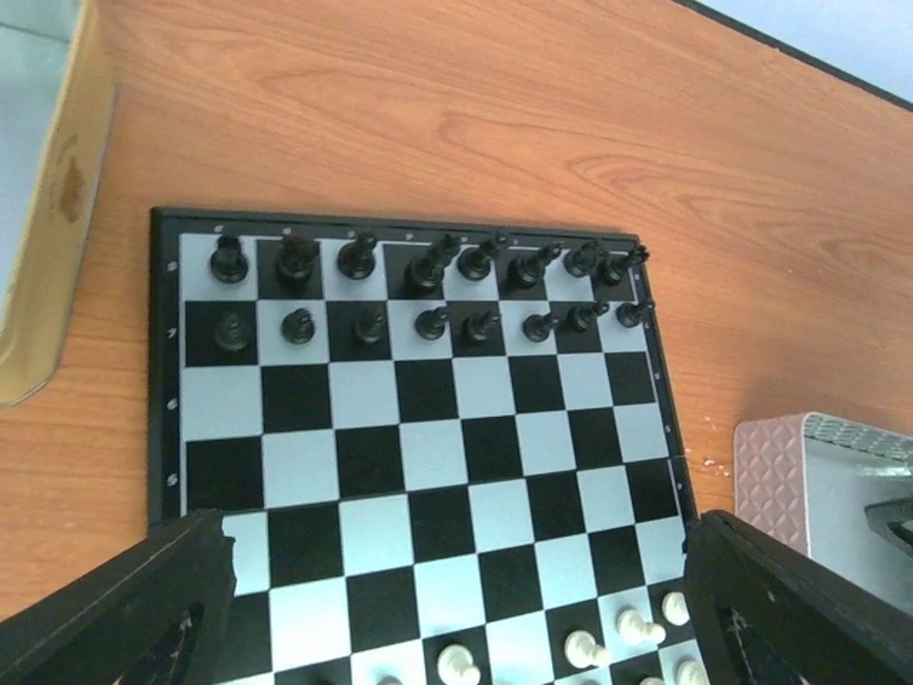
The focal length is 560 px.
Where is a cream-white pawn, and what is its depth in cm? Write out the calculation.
Pixel: (635, 628)
Endpoints: (616, 627), (662, 627)
Span in pixels = 662 - 616 = 46 px
Physical span ~ 2.3 cm
Depth = focal length * physical span / span in pixels = 560 * 2.3 / 46 = 28.0 cm
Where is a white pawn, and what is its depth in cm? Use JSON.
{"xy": [581, 650], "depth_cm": 26.4}
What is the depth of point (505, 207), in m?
0.35
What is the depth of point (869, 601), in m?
0.06
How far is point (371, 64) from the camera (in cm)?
33.9
